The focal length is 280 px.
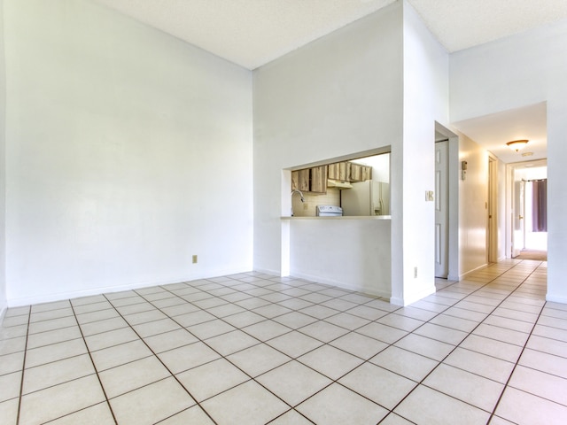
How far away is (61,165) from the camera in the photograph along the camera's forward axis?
2924 millimetres

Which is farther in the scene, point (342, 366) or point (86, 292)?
point (86, 292)

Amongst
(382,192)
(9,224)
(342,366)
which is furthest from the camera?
(382,192)

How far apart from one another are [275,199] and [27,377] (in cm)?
318

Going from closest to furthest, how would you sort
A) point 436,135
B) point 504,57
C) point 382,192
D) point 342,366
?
point 342,366
point 504,57
point 436,135
point 382,192

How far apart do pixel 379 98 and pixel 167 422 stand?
10.3 feet

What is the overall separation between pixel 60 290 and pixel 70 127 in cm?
170

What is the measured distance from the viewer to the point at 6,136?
263cm

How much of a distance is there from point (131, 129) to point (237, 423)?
130 inches

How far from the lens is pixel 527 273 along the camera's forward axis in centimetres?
453

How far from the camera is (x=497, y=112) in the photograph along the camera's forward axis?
11.1ft

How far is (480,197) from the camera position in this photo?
188 inches

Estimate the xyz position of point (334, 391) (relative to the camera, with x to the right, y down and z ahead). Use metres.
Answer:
(0.26, 0.91, 1.43)

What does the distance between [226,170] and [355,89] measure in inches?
83.4

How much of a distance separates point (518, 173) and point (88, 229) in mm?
10621

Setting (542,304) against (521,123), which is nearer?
(542,304)

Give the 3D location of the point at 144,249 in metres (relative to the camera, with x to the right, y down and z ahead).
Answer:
(-1.71, 0.45, 3.49)

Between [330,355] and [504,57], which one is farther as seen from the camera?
[504,57]

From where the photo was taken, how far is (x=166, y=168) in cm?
366

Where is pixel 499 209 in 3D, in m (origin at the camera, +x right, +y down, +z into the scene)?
(4.50, -0.06, 5.92)

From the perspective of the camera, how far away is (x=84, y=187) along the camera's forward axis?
306cm

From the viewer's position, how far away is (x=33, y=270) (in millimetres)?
2787

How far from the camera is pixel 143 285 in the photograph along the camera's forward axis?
3.46m
